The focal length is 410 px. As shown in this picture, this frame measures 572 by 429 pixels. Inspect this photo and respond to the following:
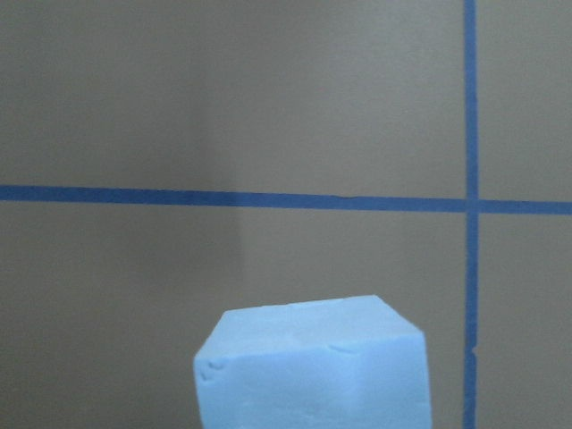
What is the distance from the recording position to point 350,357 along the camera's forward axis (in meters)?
0.122

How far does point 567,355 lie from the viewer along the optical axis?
31.6 centimetres

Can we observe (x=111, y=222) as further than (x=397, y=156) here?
No

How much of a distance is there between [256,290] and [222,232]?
46mm

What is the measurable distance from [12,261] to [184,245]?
111 mm

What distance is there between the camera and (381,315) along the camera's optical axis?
0.469 feet

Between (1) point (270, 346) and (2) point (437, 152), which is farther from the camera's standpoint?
(2) point (437, 152)

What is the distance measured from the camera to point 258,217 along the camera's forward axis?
0.965 feet

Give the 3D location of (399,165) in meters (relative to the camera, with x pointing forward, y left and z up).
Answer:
(0.308, -0.085, 0.038)

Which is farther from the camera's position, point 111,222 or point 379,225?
point 379,225

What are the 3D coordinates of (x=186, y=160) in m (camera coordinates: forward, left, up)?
(0.290, 0.070, 0.039)

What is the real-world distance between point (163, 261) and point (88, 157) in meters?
0.087

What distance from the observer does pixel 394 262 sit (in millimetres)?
304

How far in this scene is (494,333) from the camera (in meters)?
0.310

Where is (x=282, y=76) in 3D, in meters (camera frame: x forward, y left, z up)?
(0.301, 0.002, 0.102)

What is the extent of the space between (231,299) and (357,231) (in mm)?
102

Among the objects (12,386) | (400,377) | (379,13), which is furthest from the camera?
(379,13)

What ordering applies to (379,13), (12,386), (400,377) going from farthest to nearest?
(379,13)
(12,386)
(400,377)

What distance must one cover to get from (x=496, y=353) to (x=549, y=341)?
1.74 inches

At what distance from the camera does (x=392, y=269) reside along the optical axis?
11.95 inches

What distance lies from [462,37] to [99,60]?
26.8cm

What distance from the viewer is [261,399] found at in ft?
0.394

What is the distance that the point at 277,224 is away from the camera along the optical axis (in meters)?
0.295
